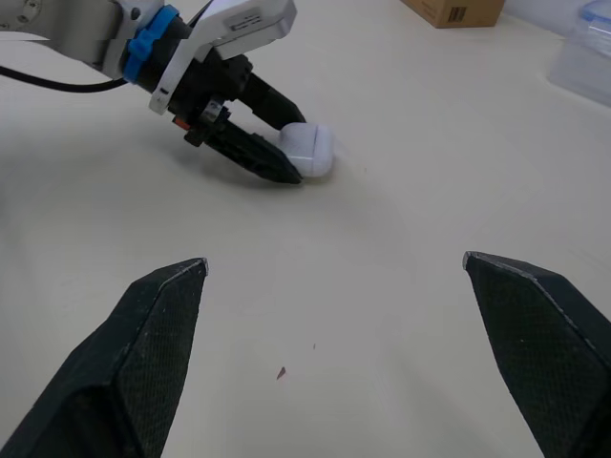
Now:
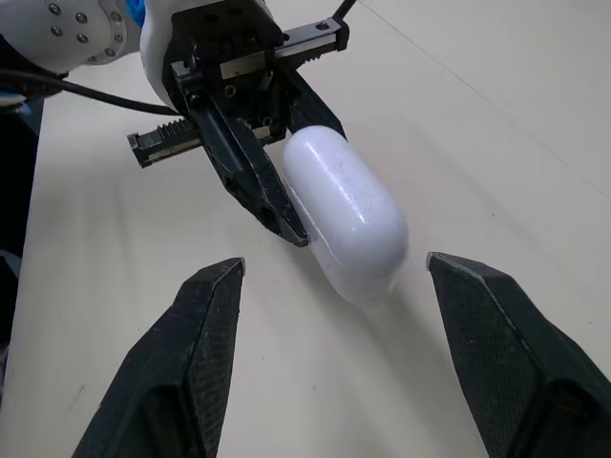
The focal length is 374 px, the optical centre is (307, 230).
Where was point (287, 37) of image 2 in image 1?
moved
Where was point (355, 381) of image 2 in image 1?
[289, 302]
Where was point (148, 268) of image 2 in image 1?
[72, 244]
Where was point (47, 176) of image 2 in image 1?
out of view
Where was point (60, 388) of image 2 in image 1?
out of view
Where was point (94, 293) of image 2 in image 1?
[11, 273]
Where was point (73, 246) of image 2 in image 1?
out of view
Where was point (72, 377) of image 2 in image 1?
[1, 351]
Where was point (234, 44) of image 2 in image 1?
moved
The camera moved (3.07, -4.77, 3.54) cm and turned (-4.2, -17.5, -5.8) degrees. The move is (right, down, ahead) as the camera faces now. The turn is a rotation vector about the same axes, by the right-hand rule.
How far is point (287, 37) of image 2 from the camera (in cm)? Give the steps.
Match in image 1: it moved, so can't triangulate
Estimated depth ≈ 15.7 cm
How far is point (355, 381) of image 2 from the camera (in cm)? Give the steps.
Match in image 1: (289, 302)
Lens distortion: small
Without the rotation = (289, 302) rotated by (4.2, 17.5, 5.8) degrees = (399, 279)
Parallax in y = 279 − 381 = -102 px
Pixels from centre = 279 − 230 = 49 px
Depth = (focal length × move down − pixels from centre × move ahead) ÷ parallax = (374 × (-4.77) − 49 × 3.54) ÷ (-102) = (-1783.98 − 173.46) ÷ (-102) = -1957.44 ÷ (-102) = 19.2 cm
